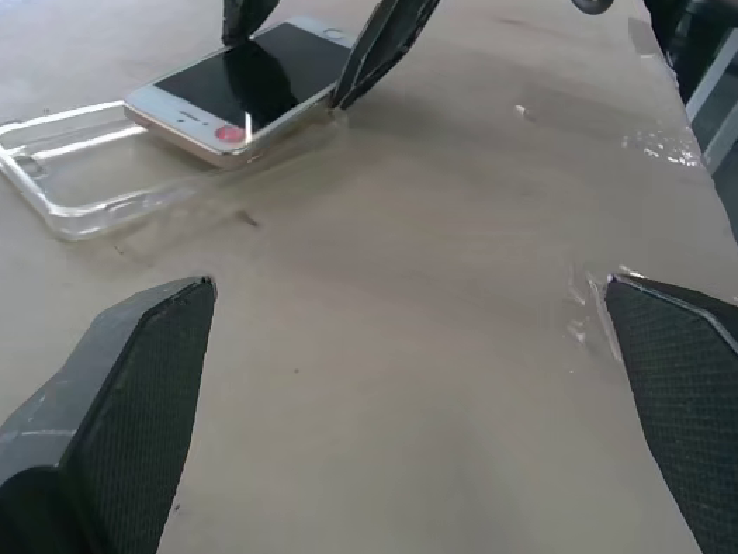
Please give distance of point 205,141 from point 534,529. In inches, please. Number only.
6.3
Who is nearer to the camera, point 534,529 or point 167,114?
point 534,529
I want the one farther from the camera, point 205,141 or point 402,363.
point 205,141
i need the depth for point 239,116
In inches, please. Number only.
8.3
